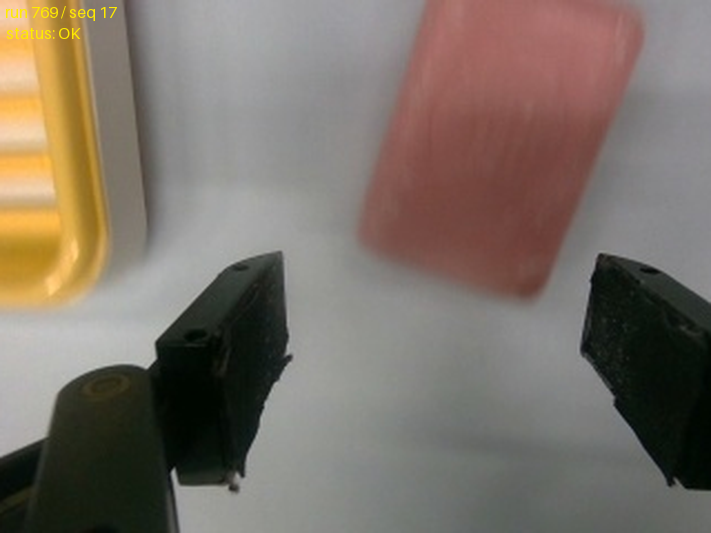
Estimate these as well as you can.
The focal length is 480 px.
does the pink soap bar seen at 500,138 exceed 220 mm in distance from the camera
no

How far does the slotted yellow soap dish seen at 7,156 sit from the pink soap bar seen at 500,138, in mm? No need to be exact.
146 mm

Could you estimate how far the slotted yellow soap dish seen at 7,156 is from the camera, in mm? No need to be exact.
153 mm

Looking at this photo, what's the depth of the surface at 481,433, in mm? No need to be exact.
161 mm

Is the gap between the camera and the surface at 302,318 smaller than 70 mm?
no

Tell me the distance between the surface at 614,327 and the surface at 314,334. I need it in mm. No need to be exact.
97 mm

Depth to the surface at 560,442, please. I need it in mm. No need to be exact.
157 mm

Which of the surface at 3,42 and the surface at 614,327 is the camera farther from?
the surface at 3,42

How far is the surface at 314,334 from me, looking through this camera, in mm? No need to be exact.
162 mm

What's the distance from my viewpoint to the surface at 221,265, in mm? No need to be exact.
162 mm

